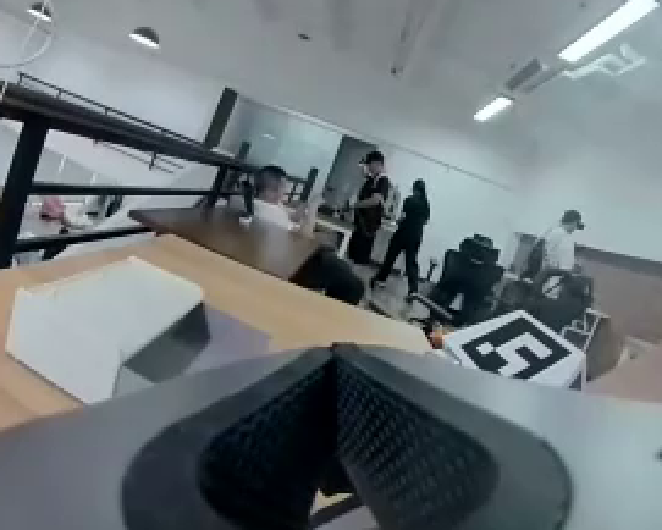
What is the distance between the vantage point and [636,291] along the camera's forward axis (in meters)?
3.167

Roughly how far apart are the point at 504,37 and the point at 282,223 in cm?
347.2

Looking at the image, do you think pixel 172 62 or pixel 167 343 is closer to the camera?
pixel 167 343

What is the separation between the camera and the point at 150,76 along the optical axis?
5.133 m

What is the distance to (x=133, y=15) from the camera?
4.932m

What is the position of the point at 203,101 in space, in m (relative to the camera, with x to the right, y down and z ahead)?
(-2.043, -2.517, 5.212)

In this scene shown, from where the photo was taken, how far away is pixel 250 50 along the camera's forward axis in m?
5.025

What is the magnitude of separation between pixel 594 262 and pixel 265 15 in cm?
586.7

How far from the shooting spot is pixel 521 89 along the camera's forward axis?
3.422 metres

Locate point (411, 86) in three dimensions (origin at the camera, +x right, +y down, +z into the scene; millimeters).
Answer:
(1240, -2606, 4960)

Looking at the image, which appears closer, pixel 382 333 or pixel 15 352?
pixel 15 352

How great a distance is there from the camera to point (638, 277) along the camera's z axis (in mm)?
3169

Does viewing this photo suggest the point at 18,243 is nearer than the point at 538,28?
Yes

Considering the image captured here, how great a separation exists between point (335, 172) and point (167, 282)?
5058mm

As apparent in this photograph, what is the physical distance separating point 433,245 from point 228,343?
493.1 centimetres

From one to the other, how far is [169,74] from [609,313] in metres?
6.870

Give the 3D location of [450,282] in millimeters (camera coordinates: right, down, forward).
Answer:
(987, 164, 3054)

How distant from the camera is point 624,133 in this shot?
11.833ft

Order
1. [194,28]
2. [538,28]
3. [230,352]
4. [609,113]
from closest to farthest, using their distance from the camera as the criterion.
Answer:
[230,352], [538,28], [609,113], [194,28]

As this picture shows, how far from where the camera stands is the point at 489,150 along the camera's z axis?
4.956 meters

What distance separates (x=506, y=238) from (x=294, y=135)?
11.573ft

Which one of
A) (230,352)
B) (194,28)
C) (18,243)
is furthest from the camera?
(194,28)

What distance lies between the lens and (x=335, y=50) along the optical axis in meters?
4.936
